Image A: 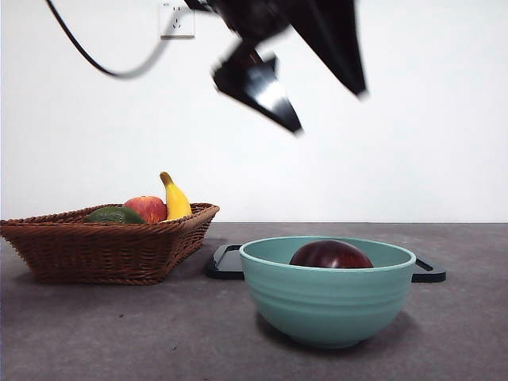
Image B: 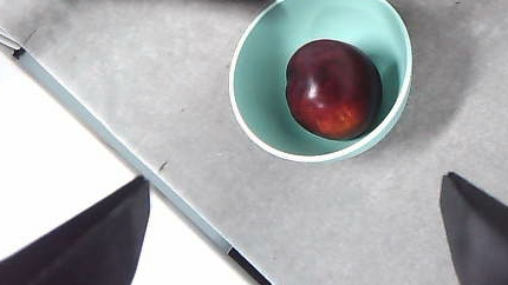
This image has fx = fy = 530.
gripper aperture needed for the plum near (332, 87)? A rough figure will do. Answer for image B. 60 mm
